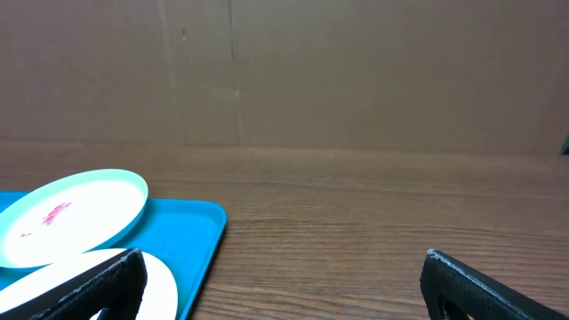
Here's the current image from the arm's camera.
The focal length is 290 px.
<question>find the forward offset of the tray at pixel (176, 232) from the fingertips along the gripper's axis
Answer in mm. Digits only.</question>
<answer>233</answer>
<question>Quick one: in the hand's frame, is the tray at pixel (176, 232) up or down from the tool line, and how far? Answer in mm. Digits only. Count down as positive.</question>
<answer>175</answer>
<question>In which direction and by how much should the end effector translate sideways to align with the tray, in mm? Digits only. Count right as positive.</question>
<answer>-141</answer>
